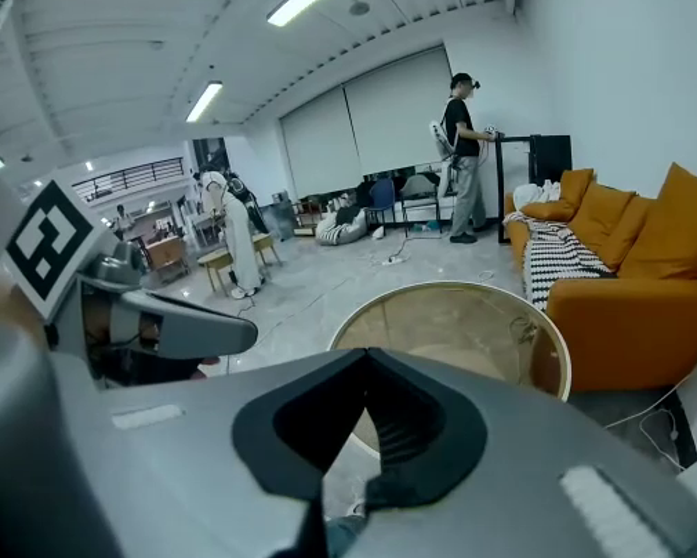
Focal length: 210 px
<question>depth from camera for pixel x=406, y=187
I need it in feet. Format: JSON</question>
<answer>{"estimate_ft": 8.7}</answer>
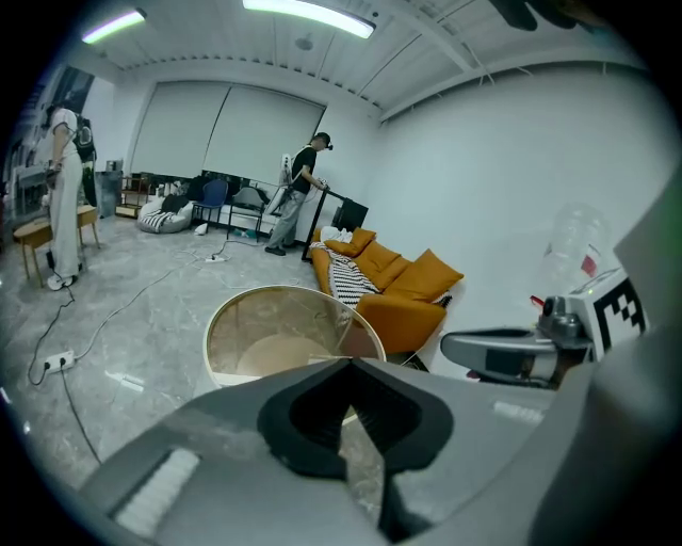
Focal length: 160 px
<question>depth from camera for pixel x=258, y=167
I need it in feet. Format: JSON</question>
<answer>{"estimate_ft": 7.2}</answer>
